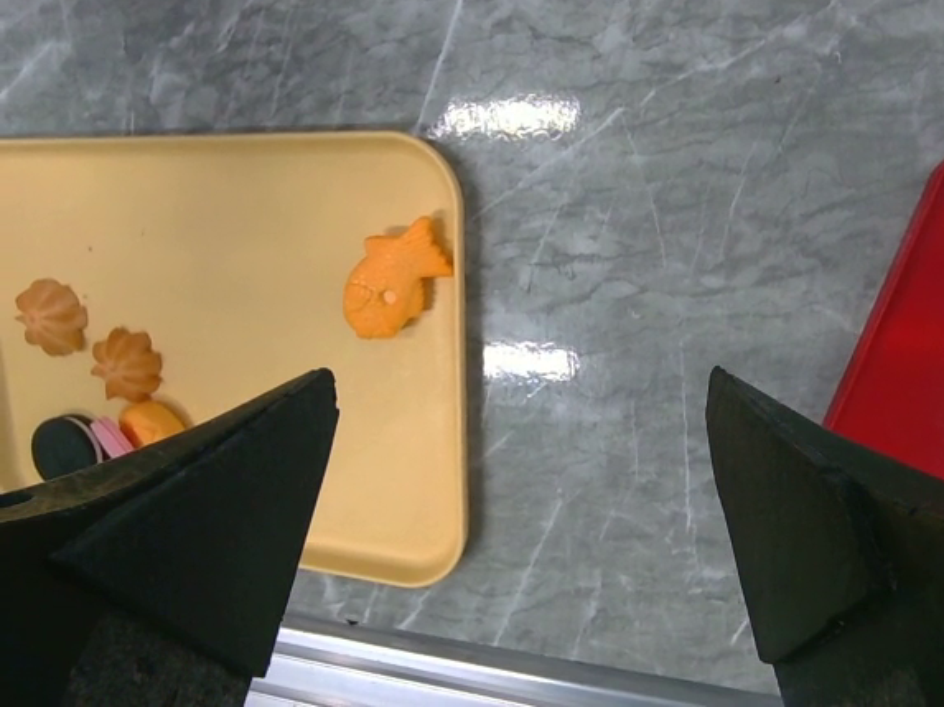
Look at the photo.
In gripper-forward terms, how far away is the orange fish cookie at (383, 290) from the tips? Report lengths in inches.

4.4 inches.

From the wrist camera, does the orange fish cookie at (383, 290) show up left or right of the gripper?

Left.

Is the yellow tray at (218, 244) less than 4 inches from the gripper's fingertips?

No.

